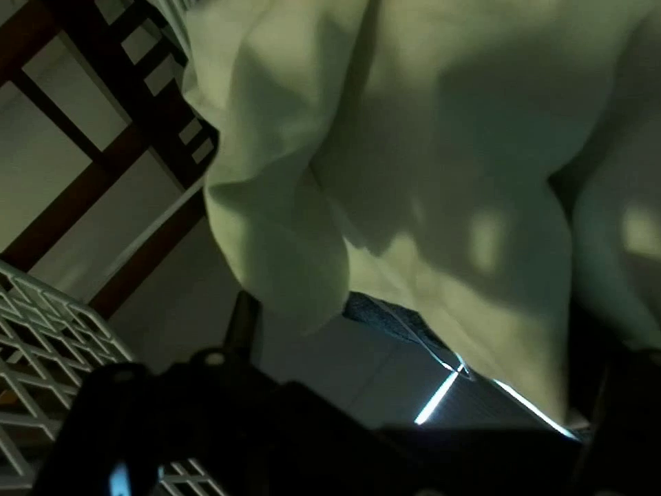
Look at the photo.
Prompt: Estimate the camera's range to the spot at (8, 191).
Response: 1.45 m

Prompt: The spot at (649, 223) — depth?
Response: 0.12 m

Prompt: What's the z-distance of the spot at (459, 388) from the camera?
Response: 1.36 m

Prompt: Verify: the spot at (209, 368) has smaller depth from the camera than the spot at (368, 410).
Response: yes

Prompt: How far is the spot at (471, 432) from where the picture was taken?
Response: 0.09 m

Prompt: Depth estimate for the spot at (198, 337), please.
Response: 1.62 m

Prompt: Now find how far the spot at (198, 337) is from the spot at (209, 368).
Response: 1.59 m

